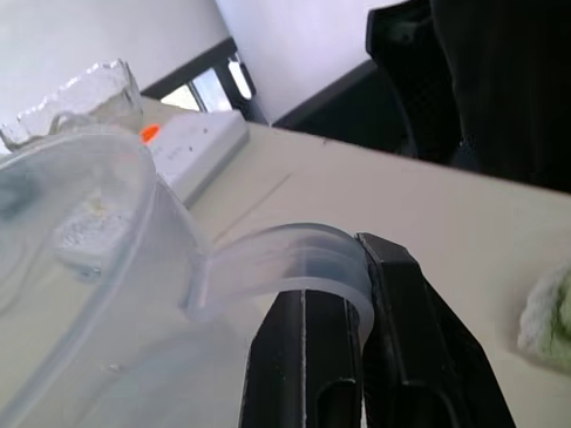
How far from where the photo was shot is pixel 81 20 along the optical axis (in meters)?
0.824

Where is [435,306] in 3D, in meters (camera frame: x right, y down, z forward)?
(0.022, 0.014, 0.069)

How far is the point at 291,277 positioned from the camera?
7.3cm

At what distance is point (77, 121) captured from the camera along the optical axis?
19.65 inches

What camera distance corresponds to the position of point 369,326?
70 millimetres

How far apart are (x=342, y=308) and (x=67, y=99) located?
53.5 cm

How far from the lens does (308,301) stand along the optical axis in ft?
0.226

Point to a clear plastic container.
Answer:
(55,252)

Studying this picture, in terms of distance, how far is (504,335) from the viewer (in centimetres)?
18.0

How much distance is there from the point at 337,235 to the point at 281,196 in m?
0.241

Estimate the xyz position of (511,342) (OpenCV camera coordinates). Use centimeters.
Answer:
(8.7, 5.0, 17.7)

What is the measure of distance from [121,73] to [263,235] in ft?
1.694

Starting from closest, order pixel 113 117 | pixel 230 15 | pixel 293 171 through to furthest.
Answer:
pixel 293 171 < pixel 113 117 < pixel 230 15

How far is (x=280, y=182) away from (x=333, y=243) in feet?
0.856

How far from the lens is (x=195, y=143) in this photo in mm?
395

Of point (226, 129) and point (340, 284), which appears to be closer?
point (340, 284)

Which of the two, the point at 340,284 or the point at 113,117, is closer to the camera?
the point at 340,284

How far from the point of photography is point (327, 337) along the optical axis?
63 millimetres
